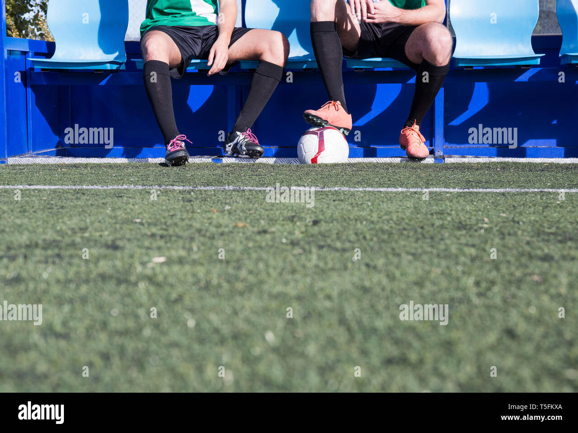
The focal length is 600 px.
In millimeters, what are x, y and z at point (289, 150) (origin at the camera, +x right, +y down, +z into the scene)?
(0, -496, 4496)

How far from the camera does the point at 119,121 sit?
195 inches

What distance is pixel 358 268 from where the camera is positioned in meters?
1.44

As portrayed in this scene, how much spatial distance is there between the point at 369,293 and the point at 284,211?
3.17 ft

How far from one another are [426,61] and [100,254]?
2871 millimetres

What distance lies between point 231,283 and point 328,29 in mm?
2927

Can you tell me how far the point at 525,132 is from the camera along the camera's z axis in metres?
4.74

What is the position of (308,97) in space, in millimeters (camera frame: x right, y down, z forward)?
(153, -954, 4824)

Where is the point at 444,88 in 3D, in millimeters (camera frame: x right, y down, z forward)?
(1257, -1036, 4845)

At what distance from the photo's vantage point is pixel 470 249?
1629mm

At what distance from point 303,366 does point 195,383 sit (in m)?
0.17

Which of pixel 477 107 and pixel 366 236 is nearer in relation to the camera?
pixel 366 236

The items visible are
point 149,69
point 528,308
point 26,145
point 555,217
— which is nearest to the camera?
point 528,308

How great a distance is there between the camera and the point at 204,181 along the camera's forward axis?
306 cm

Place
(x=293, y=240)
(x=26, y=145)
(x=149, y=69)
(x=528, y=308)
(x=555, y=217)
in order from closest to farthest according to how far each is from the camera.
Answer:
(x=528, y=308) → (x=293, y=240) → (x=555, y=217) → (x=149, y=69) → (x=26, y=145)

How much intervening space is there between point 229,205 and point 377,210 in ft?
1.88

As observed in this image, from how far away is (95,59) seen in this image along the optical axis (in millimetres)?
4526

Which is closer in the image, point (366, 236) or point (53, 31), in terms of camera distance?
point (366, 236)

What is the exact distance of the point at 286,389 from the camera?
0.87 m

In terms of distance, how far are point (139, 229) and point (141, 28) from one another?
2564 millimetres

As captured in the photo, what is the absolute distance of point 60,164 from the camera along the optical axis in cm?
394

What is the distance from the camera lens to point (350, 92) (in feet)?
15.6

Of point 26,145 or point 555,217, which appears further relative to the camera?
point 26,145
